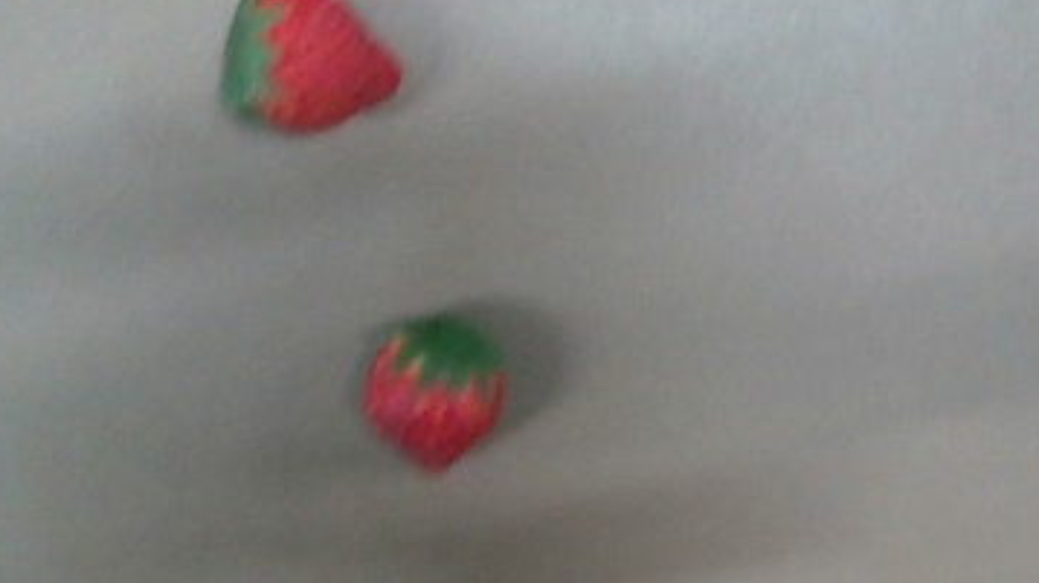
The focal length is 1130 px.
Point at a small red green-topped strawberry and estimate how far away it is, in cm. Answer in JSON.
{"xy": [439, 372], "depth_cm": 25.9}
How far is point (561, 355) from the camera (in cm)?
28.0
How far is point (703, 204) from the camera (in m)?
0.271
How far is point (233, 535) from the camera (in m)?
0.290
